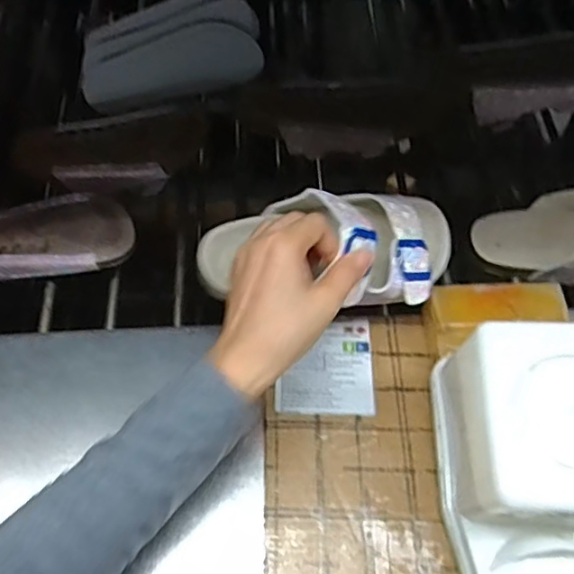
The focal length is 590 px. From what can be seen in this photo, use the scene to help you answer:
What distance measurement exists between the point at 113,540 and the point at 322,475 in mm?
161

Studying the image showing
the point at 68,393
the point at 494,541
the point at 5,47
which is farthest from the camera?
the point at 5,47

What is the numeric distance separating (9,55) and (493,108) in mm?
606

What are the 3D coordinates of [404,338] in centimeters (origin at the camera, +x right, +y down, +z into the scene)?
(9.3, 4.3, 48.7)

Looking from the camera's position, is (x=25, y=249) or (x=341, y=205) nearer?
(x=341, y=205)

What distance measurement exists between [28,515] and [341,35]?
742mm

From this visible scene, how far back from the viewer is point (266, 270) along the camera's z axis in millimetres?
360

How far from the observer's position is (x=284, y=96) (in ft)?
2.133

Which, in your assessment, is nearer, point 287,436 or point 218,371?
point 218,371

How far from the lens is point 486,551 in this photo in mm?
373

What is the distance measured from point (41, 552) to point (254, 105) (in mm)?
500

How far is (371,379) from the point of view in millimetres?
465

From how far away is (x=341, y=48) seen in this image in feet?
2.779

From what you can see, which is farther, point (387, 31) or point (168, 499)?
point (387, 31)

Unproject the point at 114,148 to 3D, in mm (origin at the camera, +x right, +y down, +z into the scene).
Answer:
(-187, -149, 625)

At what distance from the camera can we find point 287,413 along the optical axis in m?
0.448

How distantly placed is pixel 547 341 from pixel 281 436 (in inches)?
7.57

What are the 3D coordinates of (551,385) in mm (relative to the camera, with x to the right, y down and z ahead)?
(150, 57, 351)

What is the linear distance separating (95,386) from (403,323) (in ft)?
0.853

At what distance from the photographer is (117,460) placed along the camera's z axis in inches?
13.03

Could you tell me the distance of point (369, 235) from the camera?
41.4cm

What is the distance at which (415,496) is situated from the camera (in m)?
0.419

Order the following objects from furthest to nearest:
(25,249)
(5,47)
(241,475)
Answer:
(5,47) > (25,249) > (241,475)
